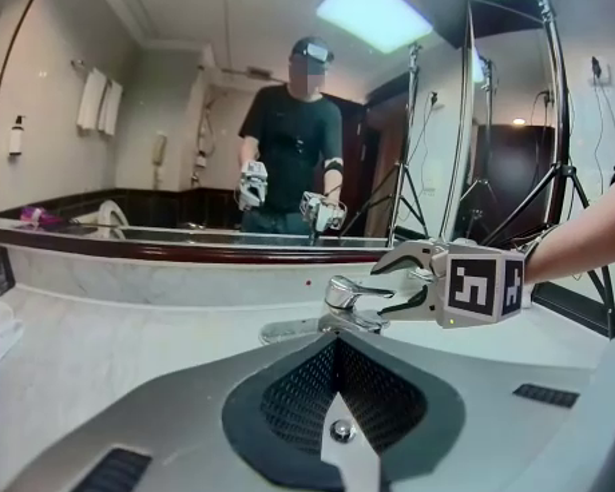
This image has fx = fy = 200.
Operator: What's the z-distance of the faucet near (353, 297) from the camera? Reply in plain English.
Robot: The faucet near (353, 297) sits about 34 centimeters away.
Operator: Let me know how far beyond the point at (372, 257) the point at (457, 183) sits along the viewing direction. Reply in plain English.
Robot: 30 centimeters, approximately.
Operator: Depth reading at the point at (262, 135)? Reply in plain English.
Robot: 91 centimeters or so.
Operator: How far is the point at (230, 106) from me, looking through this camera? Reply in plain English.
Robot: 180 centimeters.
